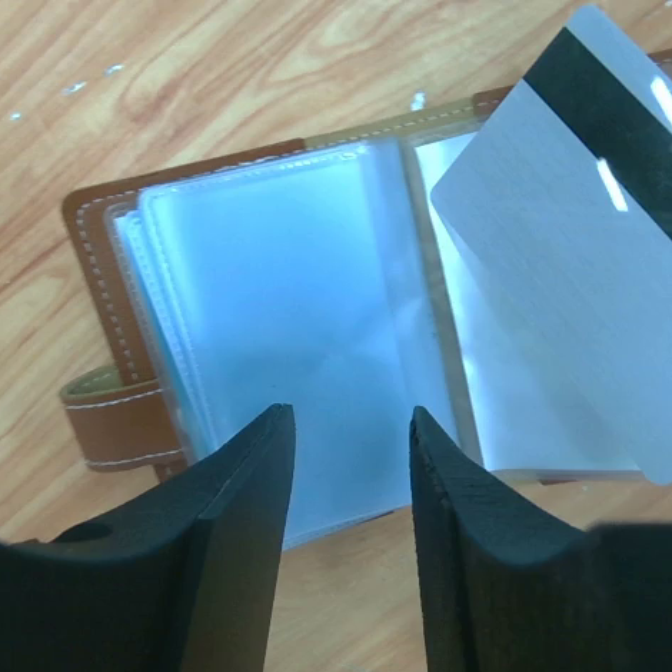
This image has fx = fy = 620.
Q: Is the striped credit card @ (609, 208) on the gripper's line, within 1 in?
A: No
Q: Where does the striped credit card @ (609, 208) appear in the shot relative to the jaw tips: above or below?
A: In the shot, the striped credit card @ (609, 208) is above the jaw tips.
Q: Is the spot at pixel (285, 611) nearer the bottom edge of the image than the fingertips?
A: Yes.
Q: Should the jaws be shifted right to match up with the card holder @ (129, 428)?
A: No
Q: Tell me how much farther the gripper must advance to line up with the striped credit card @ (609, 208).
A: About 19 mm along the axis.
